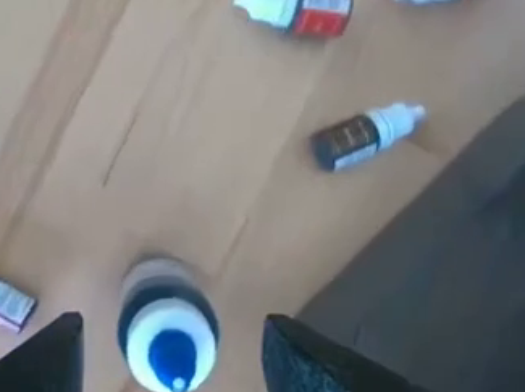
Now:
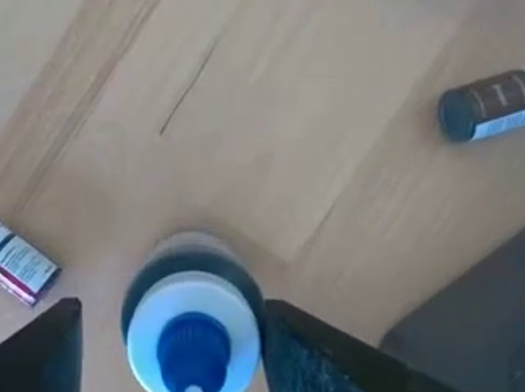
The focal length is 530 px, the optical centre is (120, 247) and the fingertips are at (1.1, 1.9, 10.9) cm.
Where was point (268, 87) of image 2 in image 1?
[183, 138]
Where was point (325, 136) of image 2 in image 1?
[230, 173]
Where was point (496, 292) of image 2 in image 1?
[371, 278]
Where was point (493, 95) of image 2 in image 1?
[344, 137]
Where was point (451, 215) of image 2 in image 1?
[330, 225]
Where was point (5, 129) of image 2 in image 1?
out of view
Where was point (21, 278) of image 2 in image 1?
[7, 313]
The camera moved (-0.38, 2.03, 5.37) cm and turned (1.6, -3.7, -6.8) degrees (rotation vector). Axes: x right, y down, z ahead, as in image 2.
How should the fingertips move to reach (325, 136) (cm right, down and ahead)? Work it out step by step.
Match in image 1: (230, 173)
Lens distortion: small
Corrected for the turn = (230, 173) rotated by (-1.6, 3.7, 6.8) degrees = (273, 203)
Disparity in y = 203 − 136 = 67 px
Pixels from centre = 203 − 247 = -44 px
Depth = (focal length × move down − pixels from centre × move ahead) / disparity = (530 × 2.03 − (-44) × 5.37) / 67 = (1075.9 − (-236.28)) / 67 = 1312.18 / 67 = 19.6 cm
Right of the camera = (x − centre x) × depth / focal length = (325 − 120) × 19.6 / 530 = 7.6 cm
Down from the camera = (y − centre y) × depth / focal length = (136 − 247) × 19.6 / 530 = -4.1 cm
Offset = (right, down, depth) − fingertips = (7.6, -4.1, 19.6) − (1.1, 1.9, 10.9) = (6.5, -6.0, 8.7) cm
Would closing now pinch that exact spot? no
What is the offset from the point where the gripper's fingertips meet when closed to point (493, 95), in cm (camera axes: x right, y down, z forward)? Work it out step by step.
Match in image 1: (344, 137)
Lens distortion: small
Corrected for the turn = (344, 137) rotated by (-1.6, 3.7, 6.8) degrees = (395, 179)
Disparity in x = 395 − 493 = -98 px
Pixels from centre = 395 − 120 = 275 px
Depth = (focal length × move right − pixels from centre × move ahead) / disparity = (530 × (-0.38) − 275 × 5.37) / (-98) = (-201.4 − 1476.75) / (-98) = -1678.15 / (-98) = 17.1 cm
Right of the camera ≈ 12.2 cm
Down from the camera ≈ -4.9 cm
Offset = (right, down, depth) − fingertips = (12.2, -4.9, 17.1) − (1.1, 1.9, 10.9) = (11.1, -6.8, 6.2) cm
Would closing now pinch that exact spot? no
